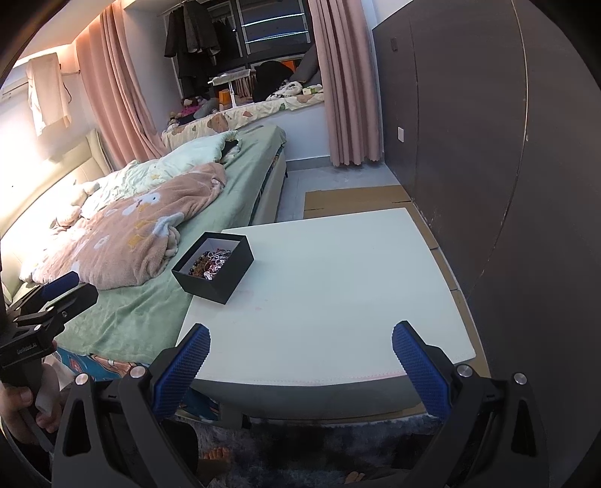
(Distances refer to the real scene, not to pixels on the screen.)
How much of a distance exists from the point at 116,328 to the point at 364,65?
1.944 meters

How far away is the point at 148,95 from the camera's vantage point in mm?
1469

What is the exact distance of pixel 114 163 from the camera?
175.6 centimetres

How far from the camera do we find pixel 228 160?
3.351 feet

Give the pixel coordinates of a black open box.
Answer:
[213, 267]

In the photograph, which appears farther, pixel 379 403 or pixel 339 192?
pixel 339 192

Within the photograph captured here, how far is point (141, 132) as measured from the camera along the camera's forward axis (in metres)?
1.537

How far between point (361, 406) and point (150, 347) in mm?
407

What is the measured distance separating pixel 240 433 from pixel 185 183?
838mm

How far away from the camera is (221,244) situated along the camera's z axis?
0.452 meters

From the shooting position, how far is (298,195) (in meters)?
1.589

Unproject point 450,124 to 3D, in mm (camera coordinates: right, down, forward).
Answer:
(603, -529, 662)

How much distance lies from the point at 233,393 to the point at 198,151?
1047mm

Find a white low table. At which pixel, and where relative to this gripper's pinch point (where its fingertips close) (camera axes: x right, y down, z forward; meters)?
(331,286), offset (0.049, 0.011, 0.243)

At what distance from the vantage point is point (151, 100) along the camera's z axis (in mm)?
1532

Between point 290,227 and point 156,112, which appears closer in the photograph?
point 290,227

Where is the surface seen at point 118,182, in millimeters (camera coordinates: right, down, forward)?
(-1169, -481, 1089)

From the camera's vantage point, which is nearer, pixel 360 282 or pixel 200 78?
pixel 360 282

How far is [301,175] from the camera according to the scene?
6.026ft
